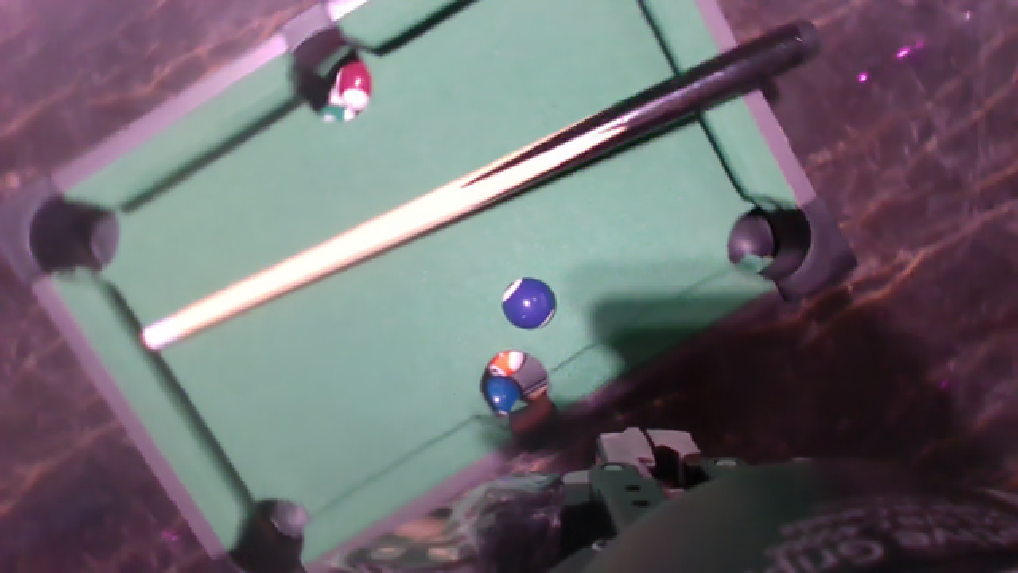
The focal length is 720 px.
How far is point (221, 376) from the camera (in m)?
0.366
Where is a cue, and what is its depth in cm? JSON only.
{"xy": [734, 74], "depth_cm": 31.8}
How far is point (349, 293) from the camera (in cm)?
36.3
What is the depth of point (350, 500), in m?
0.367
